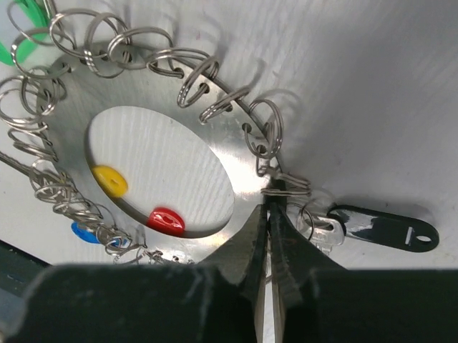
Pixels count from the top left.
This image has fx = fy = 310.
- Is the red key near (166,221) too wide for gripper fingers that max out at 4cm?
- no
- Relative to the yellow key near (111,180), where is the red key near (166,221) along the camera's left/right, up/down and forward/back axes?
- 3.0cm to the right, 2.5cm down, 0.7cm forward
